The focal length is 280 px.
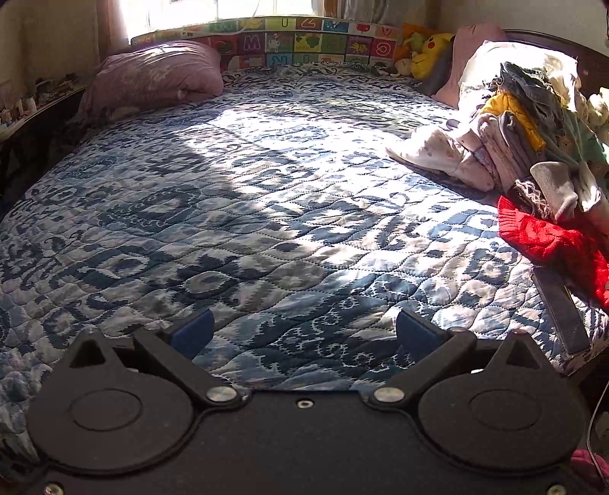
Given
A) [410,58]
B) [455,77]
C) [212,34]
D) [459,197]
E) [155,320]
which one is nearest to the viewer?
[155,320]

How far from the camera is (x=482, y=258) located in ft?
1.248

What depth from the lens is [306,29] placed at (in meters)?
1.371

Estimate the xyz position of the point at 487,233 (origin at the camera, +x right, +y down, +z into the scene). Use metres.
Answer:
(0.319, -0.021, 0.429)

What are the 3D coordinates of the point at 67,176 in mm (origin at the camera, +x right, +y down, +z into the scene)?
(-725, -210, 610)

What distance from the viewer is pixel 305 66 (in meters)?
1.553

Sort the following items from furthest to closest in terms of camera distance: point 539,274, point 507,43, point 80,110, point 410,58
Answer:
point 410,58
point 80,110
point 507,43
point 539,274

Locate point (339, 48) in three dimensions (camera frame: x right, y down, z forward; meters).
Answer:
(0.210, -1.273, 1.504)

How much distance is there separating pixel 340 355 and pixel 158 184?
49.7 centimetres

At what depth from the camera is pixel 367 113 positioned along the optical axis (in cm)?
95.1

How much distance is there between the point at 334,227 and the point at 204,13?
170.9cm

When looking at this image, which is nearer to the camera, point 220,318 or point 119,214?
point 220,318

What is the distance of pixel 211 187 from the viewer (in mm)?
513

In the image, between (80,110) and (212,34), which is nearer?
(80,110)

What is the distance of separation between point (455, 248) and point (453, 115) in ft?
3.148

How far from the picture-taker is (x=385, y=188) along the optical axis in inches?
20.60

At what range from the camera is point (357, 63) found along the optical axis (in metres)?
1.607

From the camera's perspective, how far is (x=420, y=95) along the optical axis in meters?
1.270

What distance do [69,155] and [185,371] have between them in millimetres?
1196

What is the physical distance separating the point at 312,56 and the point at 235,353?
1.829 meters

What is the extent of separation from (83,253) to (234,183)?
12.31 inches

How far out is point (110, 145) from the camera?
0.771 m

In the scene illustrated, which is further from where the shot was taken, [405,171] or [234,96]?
[234,96]
